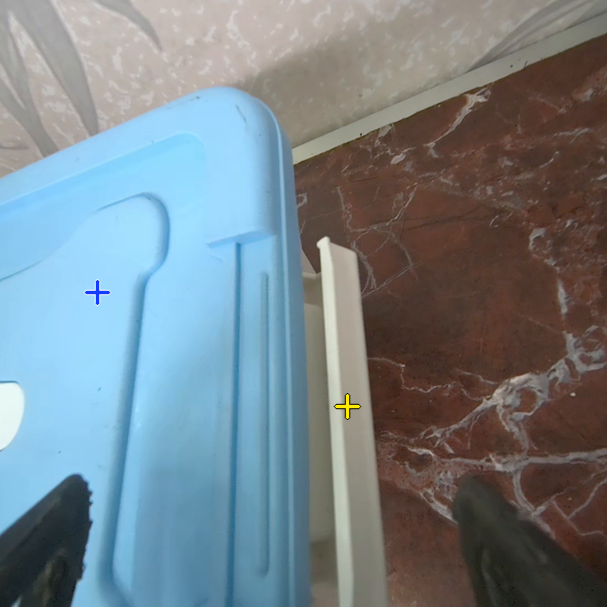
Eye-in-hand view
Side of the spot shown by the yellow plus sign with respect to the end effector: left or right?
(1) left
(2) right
2
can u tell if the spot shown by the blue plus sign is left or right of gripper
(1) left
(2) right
1
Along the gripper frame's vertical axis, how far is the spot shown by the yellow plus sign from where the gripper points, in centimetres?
1.3cm up
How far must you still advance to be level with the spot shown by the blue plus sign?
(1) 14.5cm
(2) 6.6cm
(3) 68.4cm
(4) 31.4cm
2
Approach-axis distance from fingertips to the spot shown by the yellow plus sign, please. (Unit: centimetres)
1.5cm
